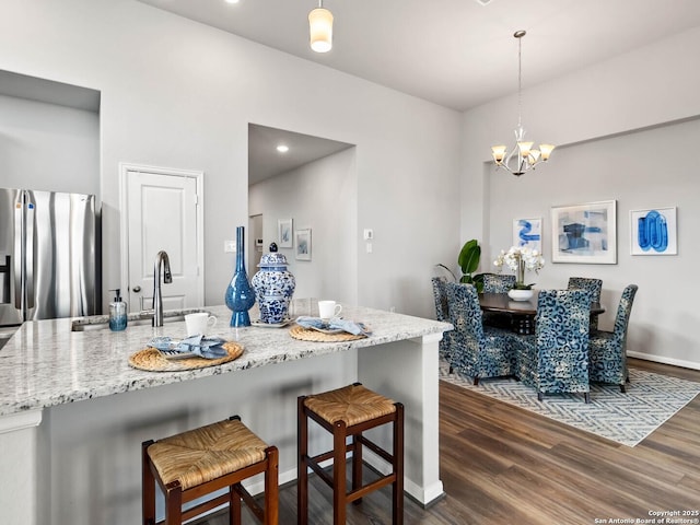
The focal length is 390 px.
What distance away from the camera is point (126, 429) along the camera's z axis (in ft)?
5.08

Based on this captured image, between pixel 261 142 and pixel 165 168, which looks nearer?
pixel 165 168

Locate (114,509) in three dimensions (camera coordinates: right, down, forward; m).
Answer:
(-0.93, 0.98, 1.54)

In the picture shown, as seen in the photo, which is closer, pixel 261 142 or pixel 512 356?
pixel 512 356

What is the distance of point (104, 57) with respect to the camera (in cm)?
319

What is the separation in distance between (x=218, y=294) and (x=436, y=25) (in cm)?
330

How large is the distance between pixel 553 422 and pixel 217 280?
3086 millimetres

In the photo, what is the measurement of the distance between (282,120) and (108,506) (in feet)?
11.8

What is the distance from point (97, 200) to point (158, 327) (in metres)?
2.34

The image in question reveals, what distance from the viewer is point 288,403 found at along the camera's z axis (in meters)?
2.01

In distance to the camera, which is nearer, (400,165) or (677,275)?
(677,275)

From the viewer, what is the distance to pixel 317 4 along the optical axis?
11.0ft

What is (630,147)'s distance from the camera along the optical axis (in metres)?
4.44

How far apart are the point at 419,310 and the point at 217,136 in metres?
3.39

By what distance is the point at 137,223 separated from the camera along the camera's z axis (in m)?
3.35

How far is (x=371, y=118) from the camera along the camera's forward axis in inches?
192

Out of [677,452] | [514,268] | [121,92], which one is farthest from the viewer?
[514,268]

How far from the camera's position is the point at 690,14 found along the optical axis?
352 cm

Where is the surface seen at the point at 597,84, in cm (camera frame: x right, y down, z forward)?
(282, -203, 444)

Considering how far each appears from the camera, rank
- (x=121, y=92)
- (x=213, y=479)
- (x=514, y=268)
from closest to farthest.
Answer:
(x=213, y=479) < (x=121, y=92) < (x=514, y=268)

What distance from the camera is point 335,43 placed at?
3973 mm

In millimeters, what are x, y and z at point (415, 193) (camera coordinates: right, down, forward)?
(898, -958, 5371)

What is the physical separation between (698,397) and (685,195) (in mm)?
2073
